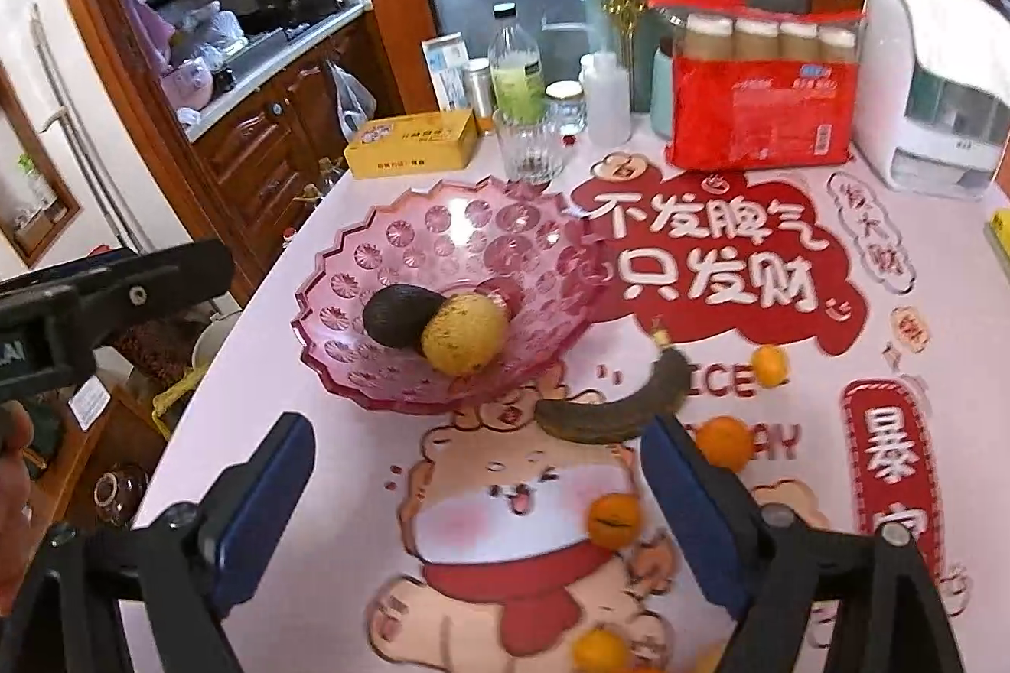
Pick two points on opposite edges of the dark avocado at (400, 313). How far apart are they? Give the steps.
Physical size ~ 6.0 cm
Endpoints: (383, 346), (415, 285)
Size in pixels = sqrt((415 - 383)**2 + (346 - 285)**2) = 69 px
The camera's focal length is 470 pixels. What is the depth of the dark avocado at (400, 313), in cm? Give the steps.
Depth = focal length * physical size / size in pixels = 470 * 6.0 / 69 = 40.9 cm
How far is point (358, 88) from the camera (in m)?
1.840
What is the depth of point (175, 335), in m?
1.277
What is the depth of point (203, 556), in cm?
6.6
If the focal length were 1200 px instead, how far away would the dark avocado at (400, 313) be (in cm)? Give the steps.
Depth = focal length * physical size / size in pixels = 1200 * 6.0 / 69 = 104.3 cm
